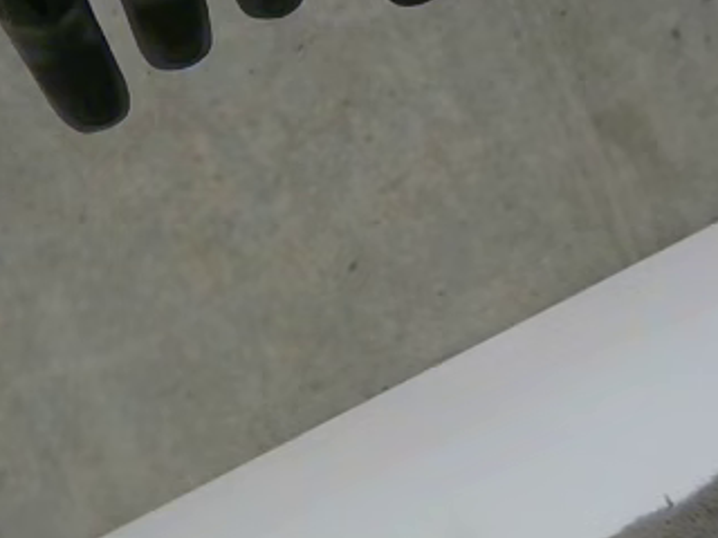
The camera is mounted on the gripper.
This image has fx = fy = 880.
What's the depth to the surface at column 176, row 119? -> 26 in
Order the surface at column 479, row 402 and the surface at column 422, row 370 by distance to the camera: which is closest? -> the surface at column 479, row 402
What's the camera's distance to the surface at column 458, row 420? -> 22 in
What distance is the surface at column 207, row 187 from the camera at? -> 26 in
